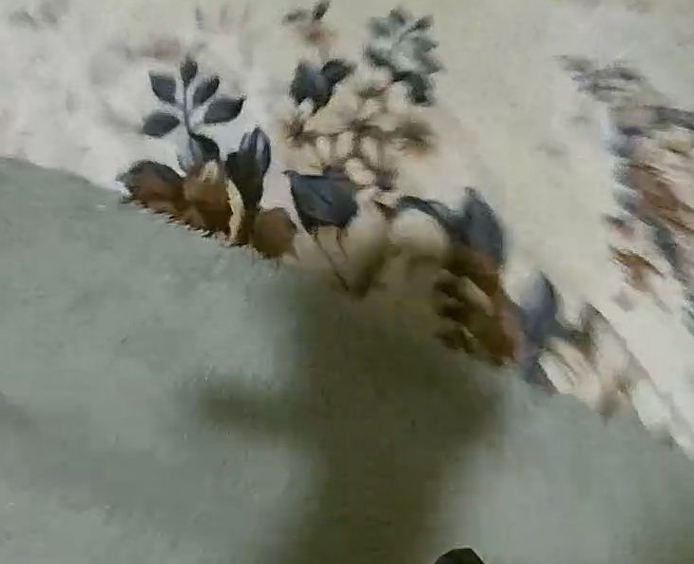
If you stretched a string from the surface at <629, 323> straight to the surface at <406, 188>, how long would it be? Use inches. A rough figure will do. Number only.
7
If you stretched a string from the surface at <542, 188> straight to the surface at <27, 240>, how long would it be? Use inches. A rough figure will do. Number only.
13
If you stretched a string from the surface at <555, 454> straight to the surface at <467, 320>, how long would it be? Use inches. A rough figure will do. Number only.
4
What is the depth value of the surface at <555, 454>? Use inches. A rough figure will do. Number only.
13
Report the depth value at the surface at <467, 320>. Use inches. A rough figure will do. Number only.
14
i need the depth for the surface at <212, 132>
Use inches. A rough figure will do. Number only.
13
